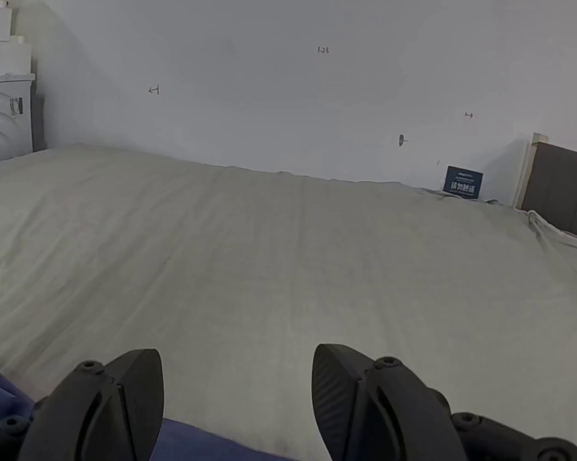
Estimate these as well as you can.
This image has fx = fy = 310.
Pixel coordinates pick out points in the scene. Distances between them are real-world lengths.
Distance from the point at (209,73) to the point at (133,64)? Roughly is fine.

13 inches

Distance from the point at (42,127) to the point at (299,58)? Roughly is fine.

49 inches

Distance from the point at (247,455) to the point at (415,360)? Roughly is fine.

9 inches

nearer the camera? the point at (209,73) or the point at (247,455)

the point at (247,455)

